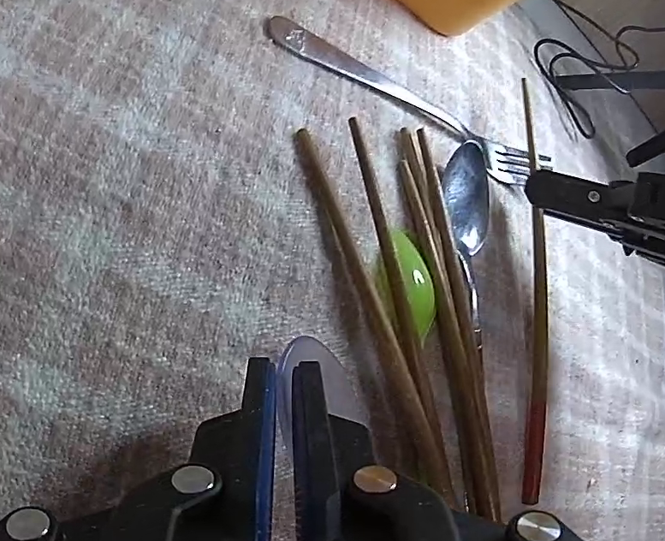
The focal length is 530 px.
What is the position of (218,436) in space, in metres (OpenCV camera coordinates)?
(-0.020, 0.030, 0.091)

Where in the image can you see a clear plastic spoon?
(302, 349)

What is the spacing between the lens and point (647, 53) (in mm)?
540

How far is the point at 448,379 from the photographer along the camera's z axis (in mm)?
195

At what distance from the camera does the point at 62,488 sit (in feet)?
0.348

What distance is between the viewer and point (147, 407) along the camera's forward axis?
126 mm

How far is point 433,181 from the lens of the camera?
217mm

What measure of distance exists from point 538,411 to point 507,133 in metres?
0.158

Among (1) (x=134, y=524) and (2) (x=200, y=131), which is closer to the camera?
(1) (x=134, y=524)

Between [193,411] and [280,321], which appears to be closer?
[193,411]

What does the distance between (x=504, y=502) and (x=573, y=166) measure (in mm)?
247

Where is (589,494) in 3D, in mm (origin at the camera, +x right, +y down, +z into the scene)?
(144, 124, 250)

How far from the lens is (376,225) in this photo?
19.6cm

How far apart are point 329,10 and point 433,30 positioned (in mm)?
85

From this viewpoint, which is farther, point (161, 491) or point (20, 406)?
point (20, 406)

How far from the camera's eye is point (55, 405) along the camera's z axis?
11.1cm

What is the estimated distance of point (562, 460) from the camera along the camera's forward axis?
23.9cm

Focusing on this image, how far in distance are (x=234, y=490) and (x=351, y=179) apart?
13.9 cm
